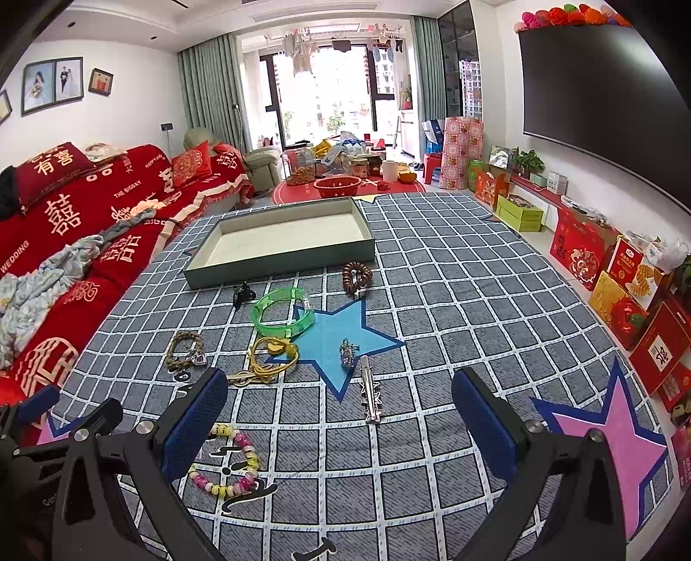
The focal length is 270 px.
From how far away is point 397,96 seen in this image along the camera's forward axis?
3.689 metres

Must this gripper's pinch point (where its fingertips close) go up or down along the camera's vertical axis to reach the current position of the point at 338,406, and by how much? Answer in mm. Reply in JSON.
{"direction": "down", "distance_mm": 58}

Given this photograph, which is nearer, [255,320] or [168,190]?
[255,320]

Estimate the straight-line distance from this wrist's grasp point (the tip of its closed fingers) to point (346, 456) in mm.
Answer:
97

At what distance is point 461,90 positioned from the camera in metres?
2.135

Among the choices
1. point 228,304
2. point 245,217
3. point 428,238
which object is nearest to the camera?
point 228,304

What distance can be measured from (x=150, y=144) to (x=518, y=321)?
276.8cm

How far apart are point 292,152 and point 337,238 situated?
111.3cm

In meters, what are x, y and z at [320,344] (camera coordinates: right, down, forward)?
(-0.018, 0.051, 0.270)

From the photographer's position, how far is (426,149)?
9.839 feet

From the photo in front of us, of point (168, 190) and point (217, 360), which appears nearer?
point (217, 360)

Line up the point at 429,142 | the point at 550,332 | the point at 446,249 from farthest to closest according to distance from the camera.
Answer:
the point at 429,142 > the point at 446,249 > the point at 550,332

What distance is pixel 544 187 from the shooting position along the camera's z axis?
1.578m

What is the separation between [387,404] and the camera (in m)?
0.208

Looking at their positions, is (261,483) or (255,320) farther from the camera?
(255,320)

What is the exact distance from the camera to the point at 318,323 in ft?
0.969

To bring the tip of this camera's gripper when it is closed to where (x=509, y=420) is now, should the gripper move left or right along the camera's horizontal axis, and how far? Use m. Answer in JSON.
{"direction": "right", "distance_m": 0.052}

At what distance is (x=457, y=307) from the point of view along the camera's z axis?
29.0 cm

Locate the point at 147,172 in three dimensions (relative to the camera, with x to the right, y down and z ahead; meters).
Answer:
(-1.567, -1.009, 1.597)

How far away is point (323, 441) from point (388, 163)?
1215 mm

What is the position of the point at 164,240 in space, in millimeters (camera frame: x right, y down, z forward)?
(-856, -270, 1090)

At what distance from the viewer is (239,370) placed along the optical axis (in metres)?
0.250

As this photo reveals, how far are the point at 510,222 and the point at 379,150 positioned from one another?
1.147 m

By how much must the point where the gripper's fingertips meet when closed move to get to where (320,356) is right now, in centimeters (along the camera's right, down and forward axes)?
(-1.9, 2.4, 12.9)

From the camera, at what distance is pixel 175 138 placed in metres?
2.351

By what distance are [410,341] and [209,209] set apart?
1761mm

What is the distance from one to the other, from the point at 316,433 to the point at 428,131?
3.471 meters
